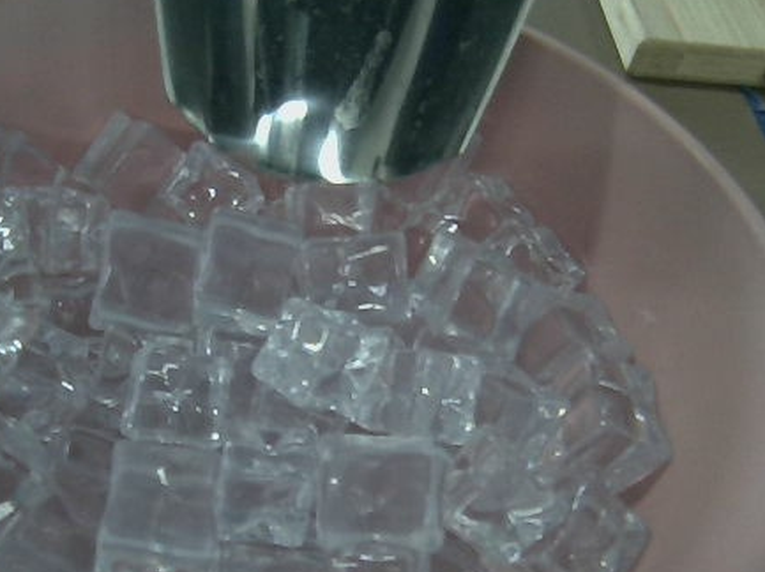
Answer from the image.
object width the ice seen at <380, 482>: 1.0 in
measured depth of the ice seen at <380, 482>: 6.6 in
